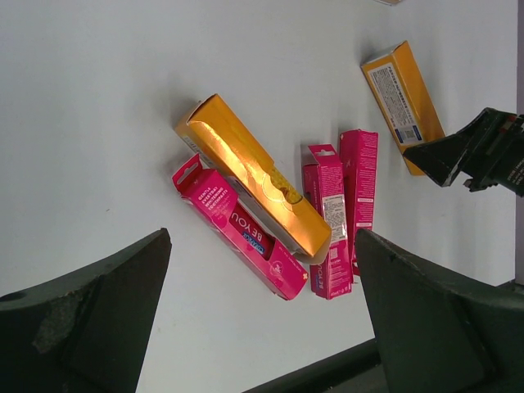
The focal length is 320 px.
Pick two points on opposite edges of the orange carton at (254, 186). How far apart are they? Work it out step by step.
Physical span ≈ 4.6 cm
Edge pixels: (241, 200), (275, 168)
Span in the image = √((275 - 241)² + (200 - 168)²) = 47 px
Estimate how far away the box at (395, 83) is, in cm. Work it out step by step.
Physical span ≈ 13.3 cm
Edge pixels: (383, 51), (420, 143)
Span in the image = √((420 - 383)² + (143 - 51)²) = 99 px
Depth = focal length · physical span / span in the image = 320 · 13.3 / 99 = 43.0 cm
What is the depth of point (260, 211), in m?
0.315
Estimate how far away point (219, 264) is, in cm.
33.3
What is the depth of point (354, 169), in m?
0.386
